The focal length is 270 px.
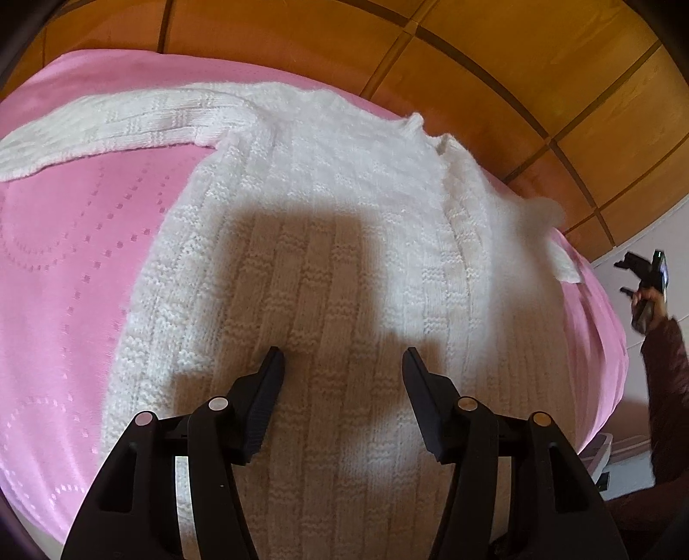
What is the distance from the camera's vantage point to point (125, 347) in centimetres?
8.9

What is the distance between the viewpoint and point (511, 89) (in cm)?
32.4

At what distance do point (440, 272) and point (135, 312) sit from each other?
19.3 centimetres

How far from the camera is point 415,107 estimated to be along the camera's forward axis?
401 millimetres

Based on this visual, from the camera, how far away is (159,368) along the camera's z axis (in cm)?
9.4

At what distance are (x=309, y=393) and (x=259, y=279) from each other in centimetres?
6.2

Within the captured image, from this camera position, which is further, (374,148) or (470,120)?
(470,120)

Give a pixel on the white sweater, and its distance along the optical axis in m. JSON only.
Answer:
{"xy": [327, 241], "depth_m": 0.162}

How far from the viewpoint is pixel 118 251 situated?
4.61 inches

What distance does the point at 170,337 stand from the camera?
101 mm

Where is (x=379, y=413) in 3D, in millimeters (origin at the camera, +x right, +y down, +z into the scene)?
(19, 65, 128)

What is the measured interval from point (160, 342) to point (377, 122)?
306 mm

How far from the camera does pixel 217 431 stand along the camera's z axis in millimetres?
65

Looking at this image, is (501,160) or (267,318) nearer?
(267,318)

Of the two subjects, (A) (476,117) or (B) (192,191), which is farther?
(A) (476,117)

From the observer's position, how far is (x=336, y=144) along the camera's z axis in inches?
8.71

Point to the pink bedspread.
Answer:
(64,267)

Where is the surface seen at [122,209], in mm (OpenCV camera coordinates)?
(-145, -52, 125)

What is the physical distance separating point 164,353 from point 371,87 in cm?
48.7
